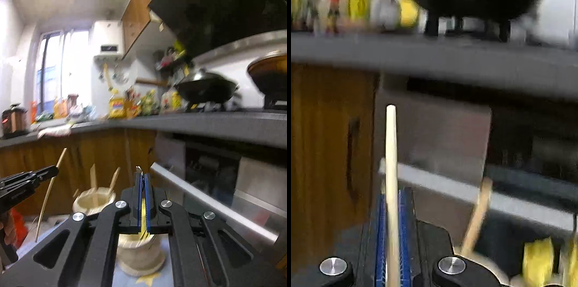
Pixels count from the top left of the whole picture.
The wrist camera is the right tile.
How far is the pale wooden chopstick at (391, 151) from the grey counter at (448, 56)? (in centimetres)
29.8cm or so.
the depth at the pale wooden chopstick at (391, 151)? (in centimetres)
The pale wooden chopstick at (391, 151) sits about 14.7cm away.
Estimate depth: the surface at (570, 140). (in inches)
Around 15.6in.
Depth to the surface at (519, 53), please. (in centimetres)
Depth: 38.0cm.
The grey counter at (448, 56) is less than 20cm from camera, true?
no
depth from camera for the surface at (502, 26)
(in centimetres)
Roughly 75.7cm from the viewpoint.
